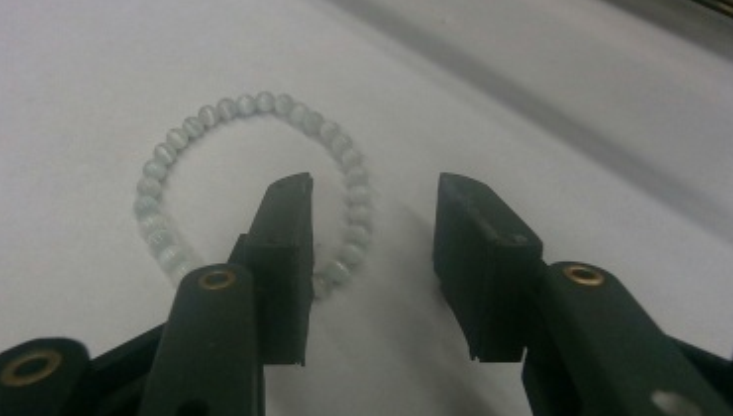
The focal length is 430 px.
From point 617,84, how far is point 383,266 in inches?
3.90

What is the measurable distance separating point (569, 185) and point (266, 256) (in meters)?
0.092

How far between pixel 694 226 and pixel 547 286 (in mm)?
78

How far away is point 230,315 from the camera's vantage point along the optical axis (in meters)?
0.061

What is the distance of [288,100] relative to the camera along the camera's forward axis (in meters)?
0.132

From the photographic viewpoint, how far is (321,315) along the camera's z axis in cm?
10.3

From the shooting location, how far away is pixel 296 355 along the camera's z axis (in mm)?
72

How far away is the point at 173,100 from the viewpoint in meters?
0.131

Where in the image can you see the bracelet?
[252,179]

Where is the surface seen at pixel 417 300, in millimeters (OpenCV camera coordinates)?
(12, 23, 106)

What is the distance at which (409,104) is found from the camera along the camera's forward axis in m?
0.134

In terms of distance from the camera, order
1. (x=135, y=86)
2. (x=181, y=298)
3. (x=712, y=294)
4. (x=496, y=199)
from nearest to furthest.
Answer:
(x=181, y=298), (x=496, y=199), (x=712, y=294), (x=135, y=86)

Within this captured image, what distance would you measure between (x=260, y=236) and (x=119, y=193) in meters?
0.065

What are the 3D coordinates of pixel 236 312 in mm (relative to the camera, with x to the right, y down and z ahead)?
(-19, 15, 62)

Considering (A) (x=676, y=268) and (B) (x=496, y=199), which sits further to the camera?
(A) (x=676, y=268)

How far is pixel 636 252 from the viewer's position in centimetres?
11.6

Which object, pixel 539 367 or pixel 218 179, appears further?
pixel 218 179

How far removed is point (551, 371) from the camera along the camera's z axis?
0.222 ft
